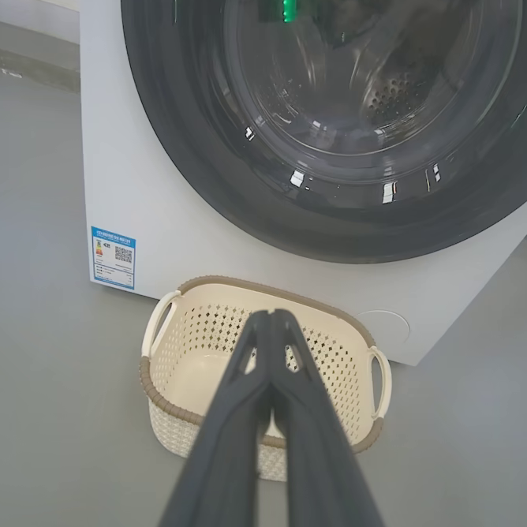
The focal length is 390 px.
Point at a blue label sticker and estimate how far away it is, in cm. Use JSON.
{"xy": [112, 246], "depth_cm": 54.9}
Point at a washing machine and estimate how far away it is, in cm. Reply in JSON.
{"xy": [343, 124], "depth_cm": 45.7}
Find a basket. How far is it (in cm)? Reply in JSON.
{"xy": [207, 309], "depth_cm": 54.0}
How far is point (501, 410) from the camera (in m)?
0.666
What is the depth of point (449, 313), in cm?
57.7
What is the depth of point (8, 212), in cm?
66.4
